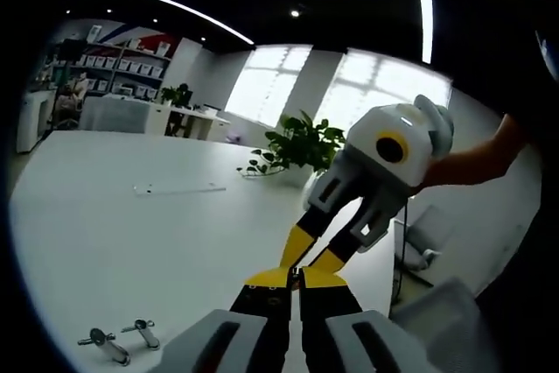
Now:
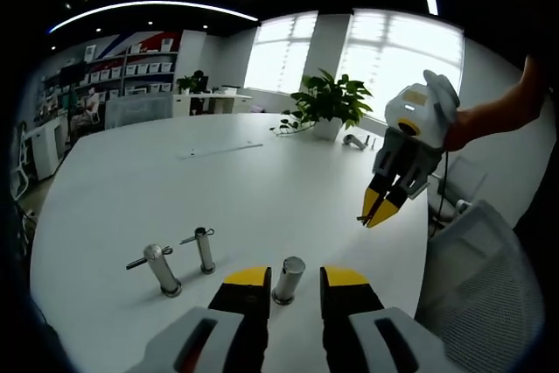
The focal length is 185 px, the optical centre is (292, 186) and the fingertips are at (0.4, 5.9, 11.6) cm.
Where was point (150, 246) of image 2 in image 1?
[94, 328]
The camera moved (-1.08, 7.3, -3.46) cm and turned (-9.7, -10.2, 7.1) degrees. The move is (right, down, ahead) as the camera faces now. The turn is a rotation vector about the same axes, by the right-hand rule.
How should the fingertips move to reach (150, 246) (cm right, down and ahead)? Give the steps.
Match in image 1: (94, 328)
Lens distortion: too large to triangulate
Depth ~ 12.3 cm
Right of the camera ~ -12.8 cm
Down from the camera ~ 5.4 cm
Offset = (right, down, depth) - fingertips = (-12.8, 5.4, 12.3) - (0.4, 5.9, 11.6) = (-13.2, -0.5, 0.7) cm
Between the fingers? no
